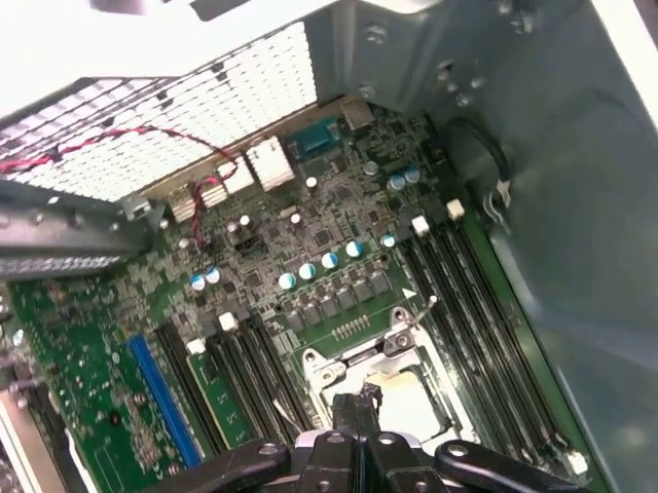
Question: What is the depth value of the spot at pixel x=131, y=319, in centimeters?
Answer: Approx. 23.8 cm

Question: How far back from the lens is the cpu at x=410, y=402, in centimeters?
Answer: Approx. 22.2 cm

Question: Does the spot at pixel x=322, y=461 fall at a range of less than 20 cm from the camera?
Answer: Yes

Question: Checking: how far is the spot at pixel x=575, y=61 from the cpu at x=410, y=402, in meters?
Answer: Approx. 0.177 m

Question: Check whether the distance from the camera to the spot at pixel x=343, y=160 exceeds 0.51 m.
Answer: No

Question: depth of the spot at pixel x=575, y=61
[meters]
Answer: Approx. 0.106 m

